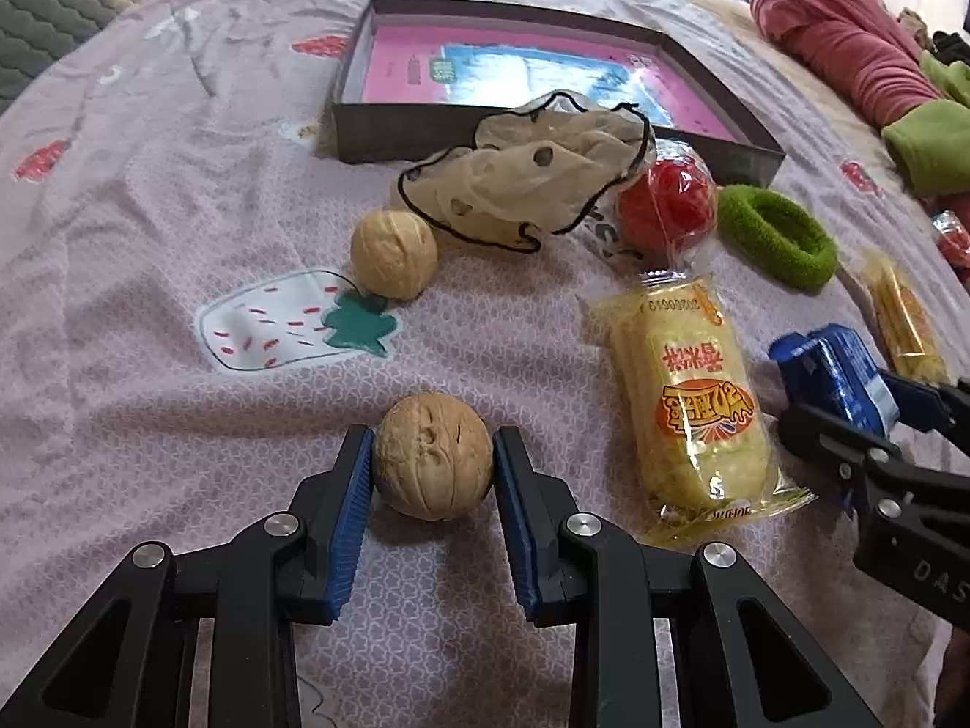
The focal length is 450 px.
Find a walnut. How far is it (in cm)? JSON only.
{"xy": [434, 449], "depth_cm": 10.5}
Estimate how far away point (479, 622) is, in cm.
10.0
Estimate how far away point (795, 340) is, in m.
0.135
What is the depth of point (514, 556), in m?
0.083
